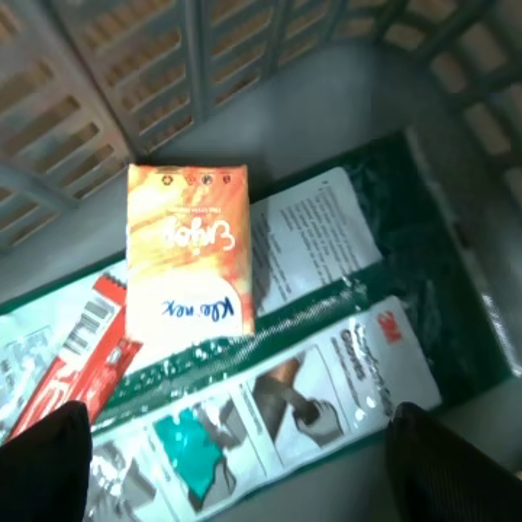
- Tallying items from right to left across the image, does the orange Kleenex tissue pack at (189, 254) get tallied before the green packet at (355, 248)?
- no
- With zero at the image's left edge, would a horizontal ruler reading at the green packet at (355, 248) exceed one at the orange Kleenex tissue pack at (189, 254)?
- yes
